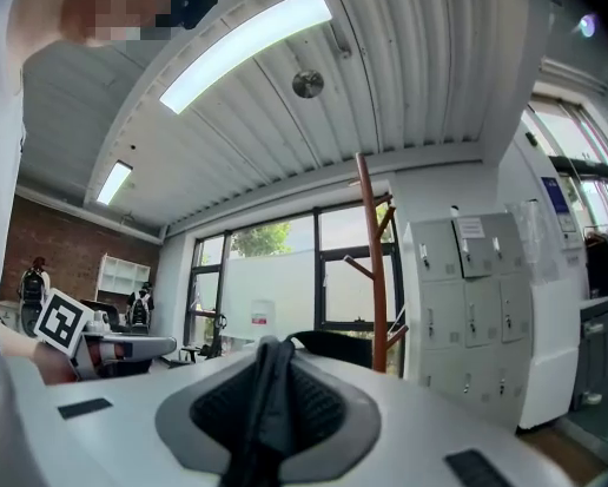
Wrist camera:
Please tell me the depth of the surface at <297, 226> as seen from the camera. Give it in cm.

The camera is 260.6 cm from the surface at <297, 226>.

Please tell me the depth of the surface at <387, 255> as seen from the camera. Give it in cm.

The camera is 200.2 cm from the surface at <387, 255>.

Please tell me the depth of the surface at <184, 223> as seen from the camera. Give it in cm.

The camera is 317.6 cm from the surface at <184, 223>.

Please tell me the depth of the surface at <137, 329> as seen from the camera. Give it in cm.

The camera is 198.2 cm from the surface at <137, 329>.

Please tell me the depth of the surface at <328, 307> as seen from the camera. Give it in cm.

The camera is 202.8 cm from the surface at <328, 307>.

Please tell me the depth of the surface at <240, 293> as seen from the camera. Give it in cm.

The camera is 257.7 cm from the surface at <240, 293>.

